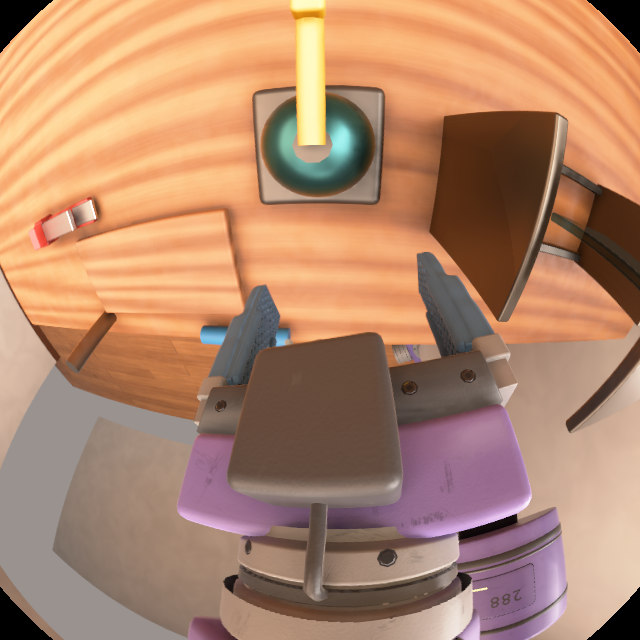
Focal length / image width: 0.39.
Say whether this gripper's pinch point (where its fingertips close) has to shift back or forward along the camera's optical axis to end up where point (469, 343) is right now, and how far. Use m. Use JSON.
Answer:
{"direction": "back", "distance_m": 0.075}

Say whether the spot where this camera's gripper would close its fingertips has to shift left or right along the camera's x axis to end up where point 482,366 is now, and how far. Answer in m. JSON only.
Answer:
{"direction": "right", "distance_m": 0.033}

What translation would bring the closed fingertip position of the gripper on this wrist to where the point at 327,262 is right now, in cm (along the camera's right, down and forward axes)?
(-0.7, -3.9, 10.3)

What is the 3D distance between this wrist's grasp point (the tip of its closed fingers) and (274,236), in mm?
122

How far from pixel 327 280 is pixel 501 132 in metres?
0.218

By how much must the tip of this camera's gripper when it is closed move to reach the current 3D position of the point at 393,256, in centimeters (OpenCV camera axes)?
(6.2, -4.5, 9.3)

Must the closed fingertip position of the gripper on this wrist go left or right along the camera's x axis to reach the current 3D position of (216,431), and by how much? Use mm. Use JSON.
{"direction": "left", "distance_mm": 48}

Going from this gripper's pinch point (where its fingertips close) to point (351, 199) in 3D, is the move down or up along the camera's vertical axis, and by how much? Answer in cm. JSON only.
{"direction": "up", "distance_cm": 8.4}

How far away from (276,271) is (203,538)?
3428 mm

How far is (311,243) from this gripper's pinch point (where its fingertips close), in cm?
10.8

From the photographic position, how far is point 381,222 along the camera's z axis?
0.226 meters

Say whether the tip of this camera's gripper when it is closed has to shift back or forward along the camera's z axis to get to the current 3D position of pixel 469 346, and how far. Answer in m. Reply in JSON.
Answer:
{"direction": "back", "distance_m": 0.075}

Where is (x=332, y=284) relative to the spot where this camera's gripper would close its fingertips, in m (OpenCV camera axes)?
(-0.001, -0.018, 0.120)

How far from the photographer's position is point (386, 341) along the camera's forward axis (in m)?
0.329

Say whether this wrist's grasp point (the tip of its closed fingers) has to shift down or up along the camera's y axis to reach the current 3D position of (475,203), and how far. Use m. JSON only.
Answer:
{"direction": "up", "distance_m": 0.058}

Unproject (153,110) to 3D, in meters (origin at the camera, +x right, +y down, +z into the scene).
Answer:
(-0.164, -0.206, 0.146)

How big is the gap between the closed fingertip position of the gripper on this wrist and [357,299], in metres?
0.134

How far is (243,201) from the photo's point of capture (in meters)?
0.217

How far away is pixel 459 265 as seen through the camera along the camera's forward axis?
16.8cm

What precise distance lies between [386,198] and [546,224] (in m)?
0.154
